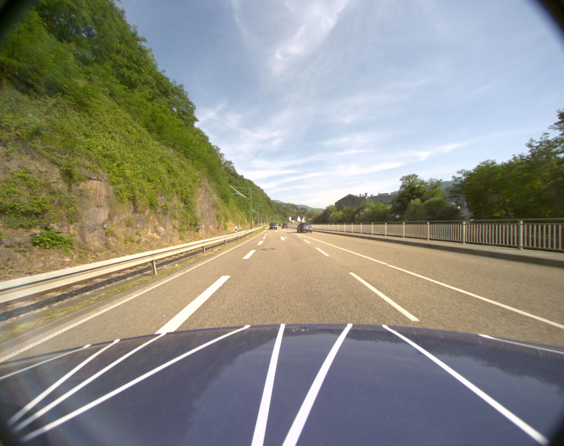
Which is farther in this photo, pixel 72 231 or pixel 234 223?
pixel 234 223

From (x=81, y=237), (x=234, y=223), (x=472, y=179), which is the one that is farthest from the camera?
(x=234, y=223)

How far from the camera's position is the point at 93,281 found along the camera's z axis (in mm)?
4342

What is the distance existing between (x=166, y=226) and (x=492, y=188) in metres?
46.0

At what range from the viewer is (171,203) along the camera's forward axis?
19.9 meters

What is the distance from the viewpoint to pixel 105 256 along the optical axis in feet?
36.7

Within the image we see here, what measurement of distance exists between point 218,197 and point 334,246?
33.5 meters

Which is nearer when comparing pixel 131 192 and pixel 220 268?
pixel 220 268

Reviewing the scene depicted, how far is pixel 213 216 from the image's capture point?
33526 mm

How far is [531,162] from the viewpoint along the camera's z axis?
31664mm

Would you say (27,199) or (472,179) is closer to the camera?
(27,199)

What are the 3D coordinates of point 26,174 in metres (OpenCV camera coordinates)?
(-10.82, -2.15, 8.34)

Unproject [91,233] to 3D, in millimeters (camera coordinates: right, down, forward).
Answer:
(-10791, 492, 11163)

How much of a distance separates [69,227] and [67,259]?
5.42 ft

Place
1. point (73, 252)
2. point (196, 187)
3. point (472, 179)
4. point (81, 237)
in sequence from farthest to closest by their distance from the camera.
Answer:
1. point (472, 179)
2. point (196, 187)
3. point (81, 237)
4. point (73, 252)

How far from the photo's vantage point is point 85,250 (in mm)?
10146

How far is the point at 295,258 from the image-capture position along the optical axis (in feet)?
31.1

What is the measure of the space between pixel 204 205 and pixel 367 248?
25056mm

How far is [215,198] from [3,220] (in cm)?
2952

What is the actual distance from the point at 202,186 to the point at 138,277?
27076 mm

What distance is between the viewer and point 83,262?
32.1ft

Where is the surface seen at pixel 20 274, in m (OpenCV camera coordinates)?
(-10.02, 1.86, 7.57)

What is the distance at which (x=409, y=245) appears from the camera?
38.5 feet
